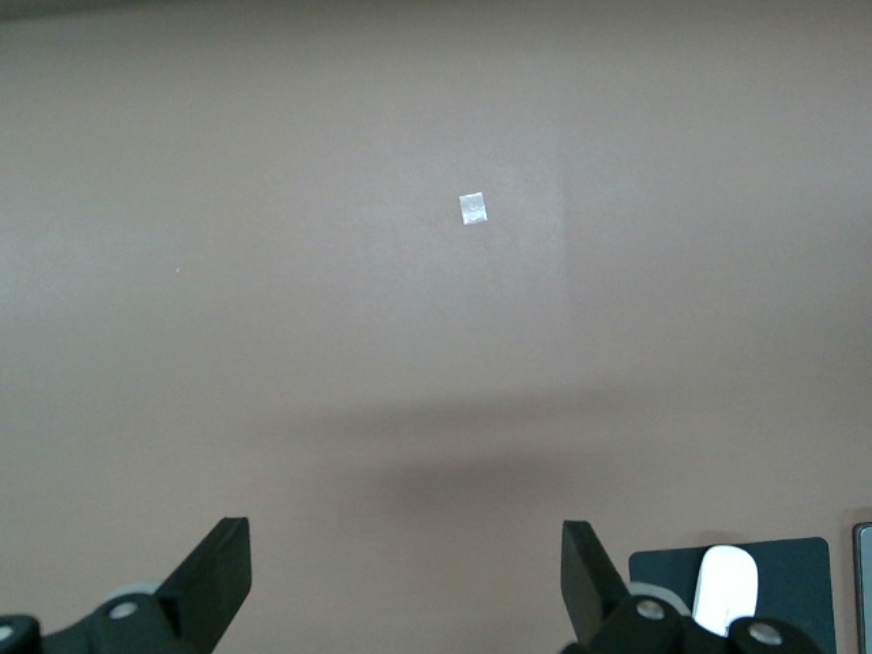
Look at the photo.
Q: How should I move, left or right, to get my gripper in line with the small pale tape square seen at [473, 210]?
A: right
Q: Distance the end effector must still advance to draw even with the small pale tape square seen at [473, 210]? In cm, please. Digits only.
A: 39.6
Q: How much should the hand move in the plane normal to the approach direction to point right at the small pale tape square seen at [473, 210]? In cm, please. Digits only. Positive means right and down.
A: 4.4, -15.4
